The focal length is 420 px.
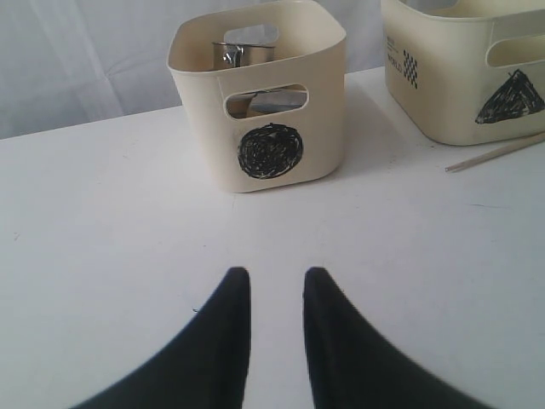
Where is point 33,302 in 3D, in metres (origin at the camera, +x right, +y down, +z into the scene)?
(-0.211, 0.104, 0.377)

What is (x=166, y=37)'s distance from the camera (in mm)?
703

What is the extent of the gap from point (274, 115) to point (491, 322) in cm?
25.1

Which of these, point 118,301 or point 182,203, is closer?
point 118,301

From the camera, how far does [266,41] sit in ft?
2.117

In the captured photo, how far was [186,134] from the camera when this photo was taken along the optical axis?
0.628 metres

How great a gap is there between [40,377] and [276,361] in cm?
17.3

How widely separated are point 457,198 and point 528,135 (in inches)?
5.58

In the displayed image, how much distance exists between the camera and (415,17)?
0.456 m

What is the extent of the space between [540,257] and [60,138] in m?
0.664

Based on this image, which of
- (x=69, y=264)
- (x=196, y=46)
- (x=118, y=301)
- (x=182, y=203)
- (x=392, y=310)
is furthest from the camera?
(x=196, y=46)

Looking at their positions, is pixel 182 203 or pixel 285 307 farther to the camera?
pixel 182 203

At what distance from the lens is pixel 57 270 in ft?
1.350

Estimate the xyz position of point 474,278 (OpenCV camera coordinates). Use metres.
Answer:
(0.160, 0.073, 0.334)

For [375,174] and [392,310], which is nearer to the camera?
[392,310]

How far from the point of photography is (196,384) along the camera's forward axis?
0.234 ft

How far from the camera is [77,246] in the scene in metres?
0.440

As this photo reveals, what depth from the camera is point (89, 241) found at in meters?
0.444

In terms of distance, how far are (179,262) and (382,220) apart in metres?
0.199

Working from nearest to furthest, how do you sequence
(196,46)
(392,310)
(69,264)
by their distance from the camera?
1. (392,310)
2. (69,264)
3. (196,46)

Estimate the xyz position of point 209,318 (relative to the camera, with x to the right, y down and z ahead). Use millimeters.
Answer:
(-13, 28, 89)

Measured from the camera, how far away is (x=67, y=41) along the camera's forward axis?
688 mm

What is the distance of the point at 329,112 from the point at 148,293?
0.243 meters
